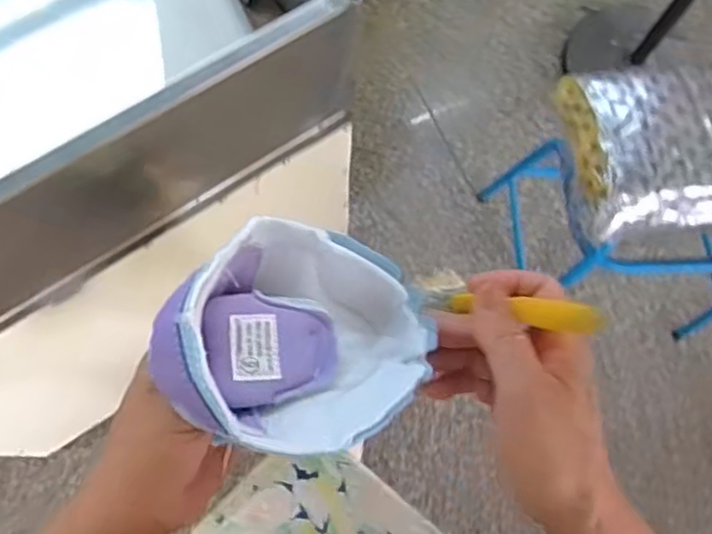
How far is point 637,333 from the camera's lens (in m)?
1.554

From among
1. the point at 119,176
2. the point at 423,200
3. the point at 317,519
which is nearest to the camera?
the point at 317,519

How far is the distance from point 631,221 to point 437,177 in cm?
76.5

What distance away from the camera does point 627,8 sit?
1766 mm

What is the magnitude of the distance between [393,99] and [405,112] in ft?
0.150

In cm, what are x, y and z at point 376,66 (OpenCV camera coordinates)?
(5.3, -51.2, 173.0)

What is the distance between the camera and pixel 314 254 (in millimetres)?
364

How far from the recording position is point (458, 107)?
66.73 inches

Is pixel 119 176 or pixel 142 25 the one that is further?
pixel 119 176

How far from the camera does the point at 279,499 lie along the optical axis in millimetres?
761

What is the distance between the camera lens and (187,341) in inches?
12.10

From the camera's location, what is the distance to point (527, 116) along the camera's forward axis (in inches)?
67.77

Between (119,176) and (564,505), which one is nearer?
(564,505)

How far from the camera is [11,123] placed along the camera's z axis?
0.816 meters

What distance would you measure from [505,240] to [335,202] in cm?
64.3

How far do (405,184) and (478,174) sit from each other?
211 mm

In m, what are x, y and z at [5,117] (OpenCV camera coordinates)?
(-0.419, -0.179, 0.813)

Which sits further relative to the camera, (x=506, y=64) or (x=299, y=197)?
(x=506, y=64)

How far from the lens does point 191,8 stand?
2.742 ft

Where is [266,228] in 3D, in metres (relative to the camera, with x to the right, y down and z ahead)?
(-0.047, -0.021, 0.360)

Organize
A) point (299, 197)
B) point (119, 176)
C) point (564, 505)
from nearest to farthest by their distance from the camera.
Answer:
point (564, 505)
point (299, 197)
point (119, 176)

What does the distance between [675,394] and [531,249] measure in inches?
17.93

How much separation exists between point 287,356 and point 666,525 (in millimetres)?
1413
